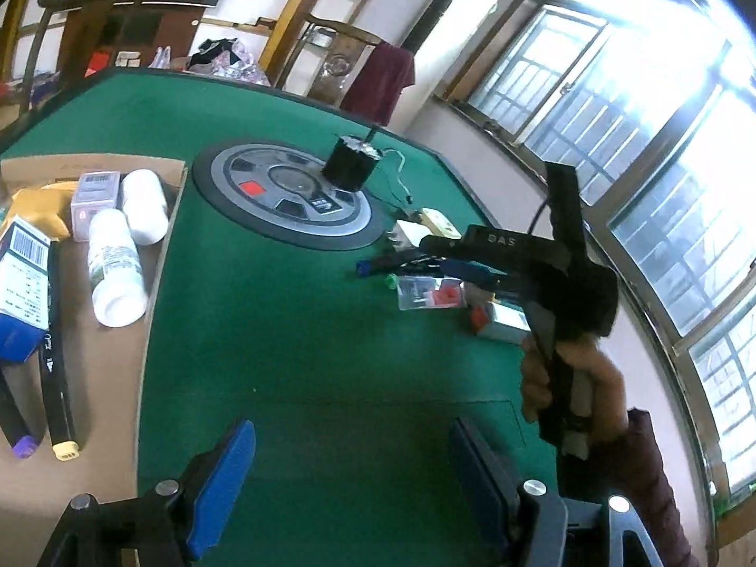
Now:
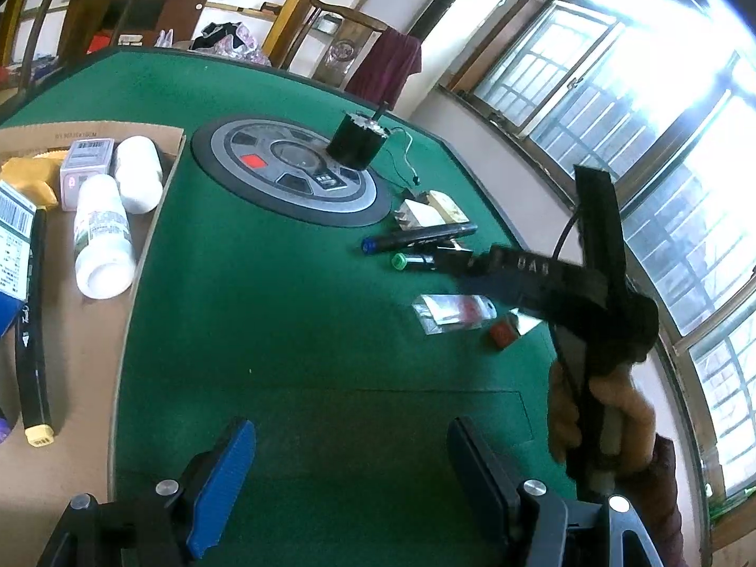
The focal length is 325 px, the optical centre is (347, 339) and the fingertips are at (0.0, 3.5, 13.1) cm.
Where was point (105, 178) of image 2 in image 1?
[114, 212]
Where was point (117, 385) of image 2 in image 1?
[139, 405]
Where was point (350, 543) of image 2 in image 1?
[348, 540]
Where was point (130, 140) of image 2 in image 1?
[135, 174]
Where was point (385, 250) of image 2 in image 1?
[379, 271]
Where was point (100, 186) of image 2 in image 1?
[111, 221]
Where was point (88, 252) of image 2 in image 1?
[104, 285]
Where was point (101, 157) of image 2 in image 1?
[109, 191]
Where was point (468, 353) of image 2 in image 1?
[462, 367]
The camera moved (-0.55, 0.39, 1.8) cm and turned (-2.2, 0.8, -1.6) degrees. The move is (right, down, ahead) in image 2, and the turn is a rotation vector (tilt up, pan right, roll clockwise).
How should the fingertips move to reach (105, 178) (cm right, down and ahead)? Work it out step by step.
Same point in image 1: (114, 212)
Lens distortion: too large to triangulate
Estimated depth ≈ 13.5 cm
Right of the camera ≈ -14.5 cm
Down from the camera ≈ -9.7 cm
From the fingertips = (right, down, depth) - fingertips = (-14.5, -9.7, 13.5) - (0.0, 3.5, 13.1) = (-14.5, -13.2, 0.4) cm
Between the fingers? no
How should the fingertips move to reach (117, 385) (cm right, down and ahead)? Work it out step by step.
Same point in image 1: (139, 405)
Lens distortion: too large to triangulate
Estimated depth ≈ 11.6 cm
Right of the camera ≈ -10.2 cm
Down from the camera ≈ 2.0 cm
From the fingertips = (right, down, depth) - fingertips = (-10.2, 2.0, 11.6) - (0.0, 3.5, 13.1) = (-10.2, -1.5, -1.5) cm
Between the fingers? no
